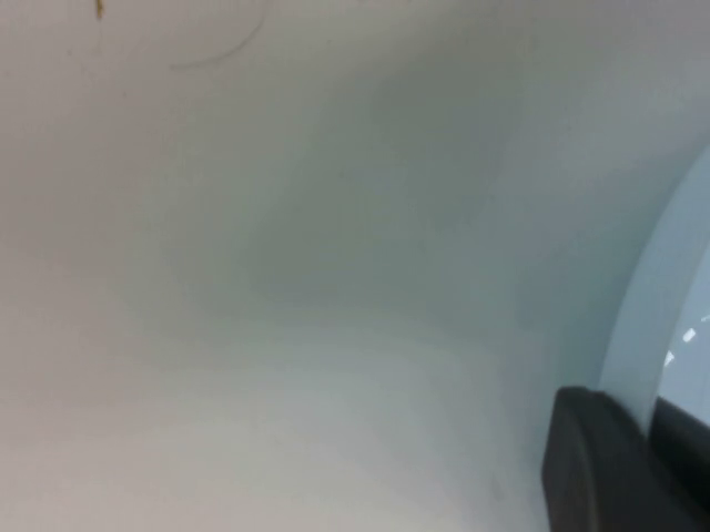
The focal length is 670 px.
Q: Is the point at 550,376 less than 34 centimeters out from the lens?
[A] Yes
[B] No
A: [A] Yes
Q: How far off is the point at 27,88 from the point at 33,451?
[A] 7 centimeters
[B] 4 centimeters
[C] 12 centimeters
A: [A] 7 centimeters
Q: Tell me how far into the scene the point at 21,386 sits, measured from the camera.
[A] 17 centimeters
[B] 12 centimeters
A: [B] 12 centimeters
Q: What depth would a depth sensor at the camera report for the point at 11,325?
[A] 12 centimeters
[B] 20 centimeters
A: [A] 12 centimeters
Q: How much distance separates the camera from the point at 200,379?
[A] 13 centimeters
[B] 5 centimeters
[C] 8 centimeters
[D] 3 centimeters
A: [A] 13 centimeters
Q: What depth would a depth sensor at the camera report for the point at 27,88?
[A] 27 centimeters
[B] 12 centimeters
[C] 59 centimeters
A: [B] 12 centimeters
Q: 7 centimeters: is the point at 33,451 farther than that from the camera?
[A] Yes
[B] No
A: [A] Yes
